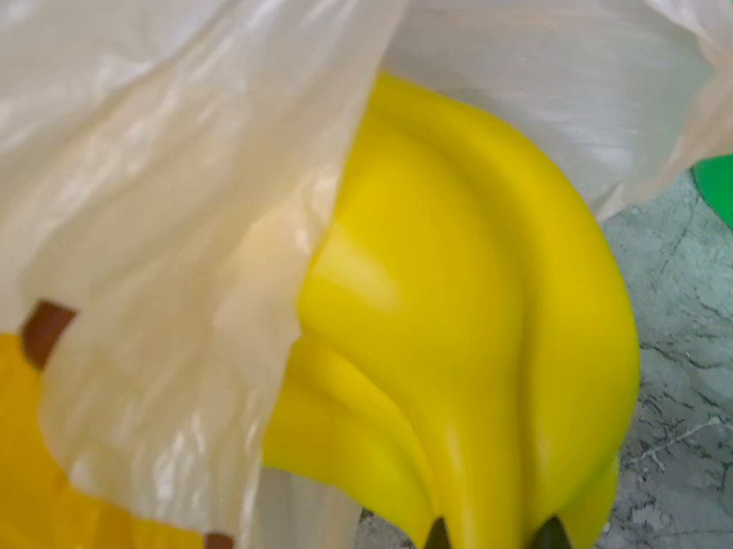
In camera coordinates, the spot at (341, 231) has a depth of 7.5 centimeters.
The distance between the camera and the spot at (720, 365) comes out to 25.7 centimeters.
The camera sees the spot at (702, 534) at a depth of 23.5 centimeters.
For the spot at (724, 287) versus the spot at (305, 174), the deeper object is the spot at (724, 287).
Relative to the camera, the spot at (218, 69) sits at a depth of 6.9 centimeters.
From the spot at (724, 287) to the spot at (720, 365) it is 4.1 centimeters.
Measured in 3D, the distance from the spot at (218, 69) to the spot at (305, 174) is 1.4 centimeters.
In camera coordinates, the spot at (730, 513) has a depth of 23.7 centimeters.
